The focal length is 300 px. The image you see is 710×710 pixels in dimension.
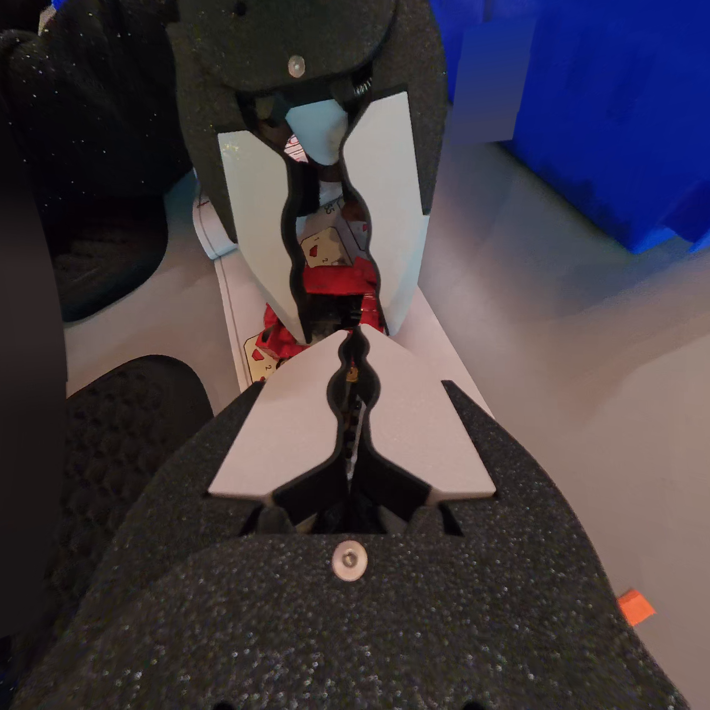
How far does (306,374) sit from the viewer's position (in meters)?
0.10

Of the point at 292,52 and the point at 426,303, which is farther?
the point at 426,303

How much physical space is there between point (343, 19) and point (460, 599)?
15.6 cm

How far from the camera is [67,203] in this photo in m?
0.26

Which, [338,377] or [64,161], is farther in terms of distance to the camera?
[64,161]

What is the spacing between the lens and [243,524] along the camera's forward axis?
0.192ft

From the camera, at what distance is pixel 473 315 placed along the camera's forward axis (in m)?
0.17

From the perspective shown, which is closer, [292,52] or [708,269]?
[292,52]

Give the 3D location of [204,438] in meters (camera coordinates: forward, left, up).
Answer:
(0.076, 0.038, -0.021)

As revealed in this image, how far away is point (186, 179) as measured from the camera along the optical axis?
28.8cm

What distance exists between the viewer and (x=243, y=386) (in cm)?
19.1

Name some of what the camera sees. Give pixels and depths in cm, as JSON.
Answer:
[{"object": "blue bins", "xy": [614, 115], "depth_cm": 12.4}]

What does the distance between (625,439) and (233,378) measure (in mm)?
212

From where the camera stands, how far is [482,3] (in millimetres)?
154

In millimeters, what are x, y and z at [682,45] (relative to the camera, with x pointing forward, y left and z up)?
(93, -102, 97)

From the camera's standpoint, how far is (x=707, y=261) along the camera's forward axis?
0.15 m

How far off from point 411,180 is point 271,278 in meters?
0.07

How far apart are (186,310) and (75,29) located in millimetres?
163
